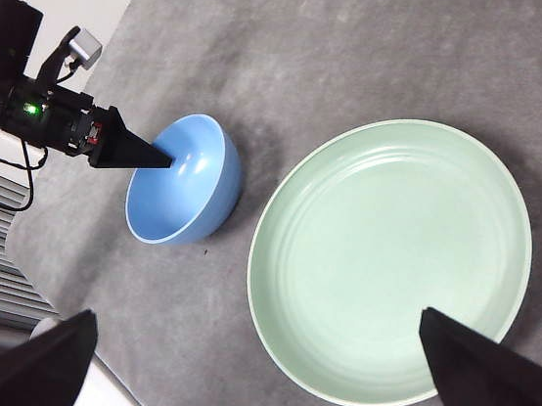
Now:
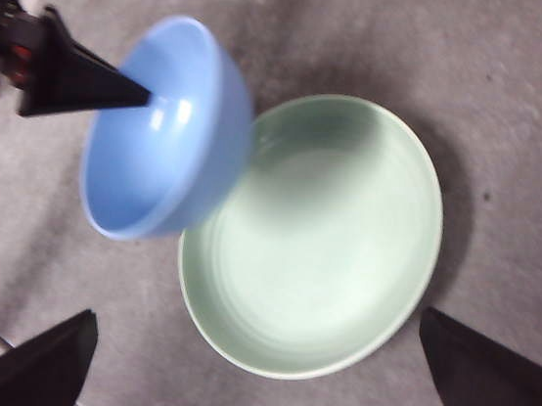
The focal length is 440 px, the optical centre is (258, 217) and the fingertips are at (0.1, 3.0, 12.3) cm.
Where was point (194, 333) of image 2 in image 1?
[256, 346]
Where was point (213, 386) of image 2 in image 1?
[273, 404]
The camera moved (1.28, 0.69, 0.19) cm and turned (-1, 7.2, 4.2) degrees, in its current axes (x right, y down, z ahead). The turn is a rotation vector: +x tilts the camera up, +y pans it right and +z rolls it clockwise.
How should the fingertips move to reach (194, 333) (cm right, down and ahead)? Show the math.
Match in image 1: (256, 346)
Lens distortion: small
Corrected for the turn = (256, 346) rotated by (1, -7.2, -4.2) degrees = (210, 340)
Parallax in x = 210 - 194 = 16 px
Pixels from centre = 210 - 258 = -48 px
Depth = (focal length * move right - pixels from centre * move ahead) / parallax = (440 * 1.28 - (-48) * 0.19) / 16 = (563.2 - (-9.12)) / 16 = 572.32 / 16 = 35.8 cm
Right of the camera = (x - centre x) * depth / focal length = (194 - 258) * 35.8 / 440 = -5.2 cm
Down from the camera = (y - centre y) * depth / focal length = (333 - 217) * 35.8 / 440 = 9.4 cm
From the fingertips = (right, down, depth) - fingertips = (-5.2, 9.4, 35.8) - (0.1, 3.0, 12.3) = (-5.3, 6.4, 23.5) cm
Would the fingertips close on that exact spot? no
